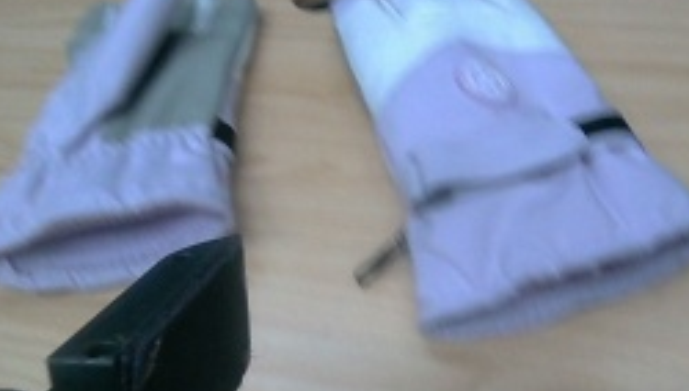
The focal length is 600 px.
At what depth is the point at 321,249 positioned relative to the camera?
0.879ft

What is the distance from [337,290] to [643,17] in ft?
0.820

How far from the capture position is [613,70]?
316 mm

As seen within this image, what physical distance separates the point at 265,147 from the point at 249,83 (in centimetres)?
6.1

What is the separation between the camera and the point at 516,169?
0.765ft

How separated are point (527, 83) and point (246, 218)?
0.478ft

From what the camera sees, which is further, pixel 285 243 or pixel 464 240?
pixel 285 243

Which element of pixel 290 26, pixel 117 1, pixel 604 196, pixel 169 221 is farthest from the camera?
pixel 117 1

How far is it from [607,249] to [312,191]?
144 mm

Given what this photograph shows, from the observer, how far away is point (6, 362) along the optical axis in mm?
260

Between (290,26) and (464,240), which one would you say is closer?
(464,240)

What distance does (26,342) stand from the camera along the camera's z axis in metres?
0.265

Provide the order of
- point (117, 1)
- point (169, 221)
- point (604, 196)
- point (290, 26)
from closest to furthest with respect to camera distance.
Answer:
1. point (604, 196)
2. point (169, 221)
3. point (290, 26)
4. point (117, 1)

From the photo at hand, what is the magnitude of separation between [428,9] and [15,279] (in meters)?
0.232

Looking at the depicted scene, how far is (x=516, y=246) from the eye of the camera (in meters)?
0.212

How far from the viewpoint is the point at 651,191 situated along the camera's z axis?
0.213 m

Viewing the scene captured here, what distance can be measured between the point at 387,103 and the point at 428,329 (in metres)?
0.113

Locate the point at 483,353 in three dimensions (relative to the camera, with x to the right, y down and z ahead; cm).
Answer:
(5.2, 5.9, 21.6)

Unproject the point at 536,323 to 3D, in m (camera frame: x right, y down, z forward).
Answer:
(0.073, 0.049, 0.219)

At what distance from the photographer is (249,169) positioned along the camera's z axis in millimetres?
314

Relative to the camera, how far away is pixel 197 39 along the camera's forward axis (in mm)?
362

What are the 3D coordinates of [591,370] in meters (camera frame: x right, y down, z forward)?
(0.088, 0.063, 0.202)

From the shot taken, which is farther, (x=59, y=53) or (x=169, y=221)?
(x=59, y=53)
